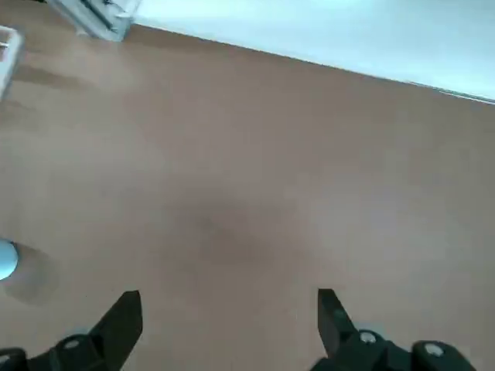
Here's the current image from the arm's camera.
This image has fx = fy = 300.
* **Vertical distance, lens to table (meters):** 0.398
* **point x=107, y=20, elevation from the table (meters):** 0.022
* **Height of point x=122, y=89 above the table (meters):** 0.000
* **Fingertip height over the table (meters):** 0.240
